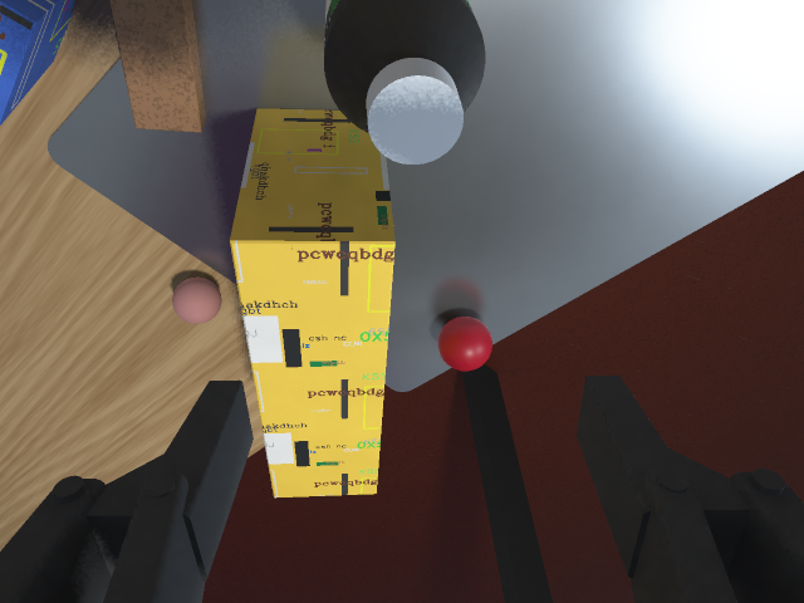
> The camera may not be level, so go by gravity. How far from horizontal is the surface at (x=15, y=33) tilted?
0°
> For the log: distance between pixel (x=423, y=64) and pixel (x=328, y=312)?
12.3 cm
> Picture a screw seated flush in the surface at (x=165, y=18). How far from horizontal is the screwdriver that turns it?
90°
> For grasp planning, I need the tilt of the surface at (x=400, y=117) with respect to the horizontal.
0°
